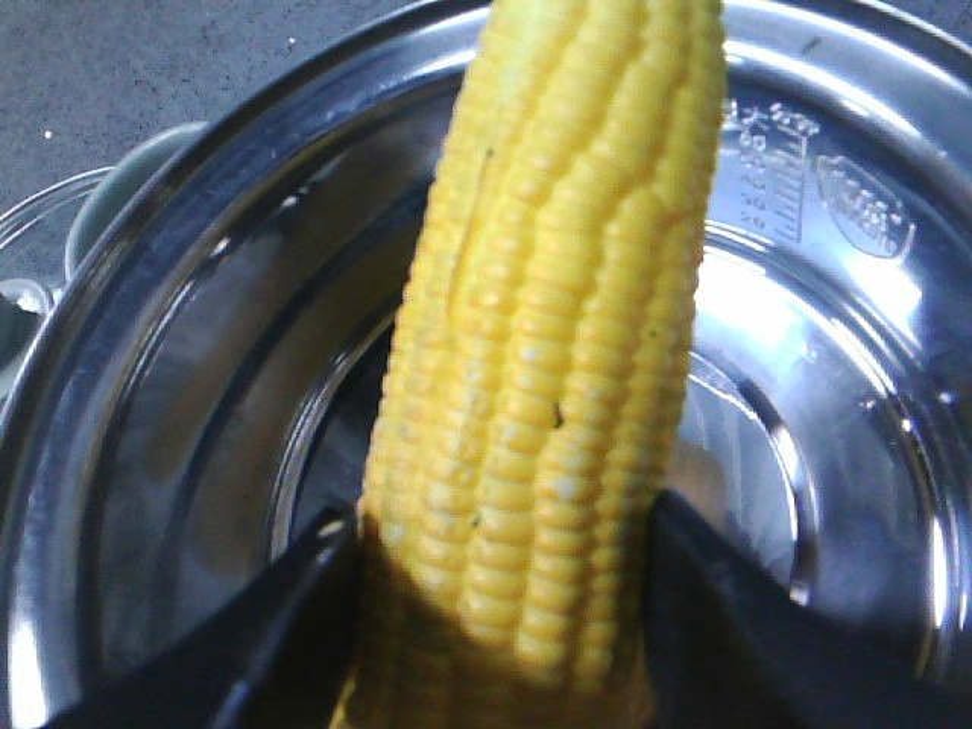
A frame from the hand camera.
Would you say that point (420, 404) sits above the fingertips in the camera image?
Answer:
yes
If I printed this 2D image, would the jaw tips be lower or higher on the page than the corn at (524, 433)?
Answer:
lower
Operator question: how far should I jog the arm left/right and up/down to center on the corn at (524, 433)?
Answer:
right: 0.1 in; up: 1.0 in
